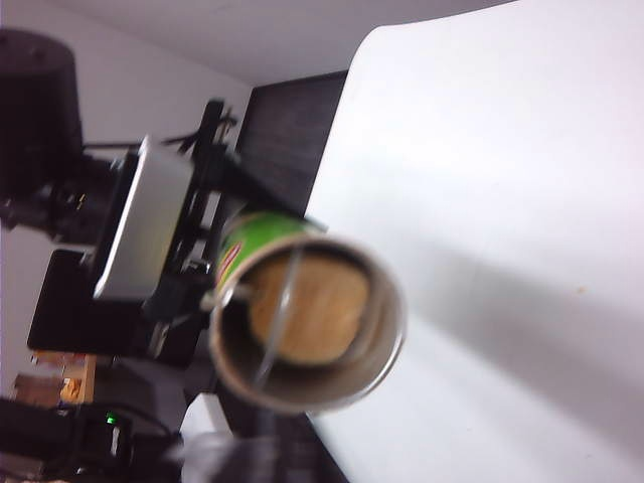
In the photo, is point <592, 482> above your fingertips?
No
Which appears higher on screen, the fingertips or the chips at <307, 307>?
The chips at <307, 307>
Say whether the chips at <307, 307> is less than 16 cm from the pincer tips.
Yes
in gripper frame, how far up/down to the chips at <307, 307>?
3.2 cm down
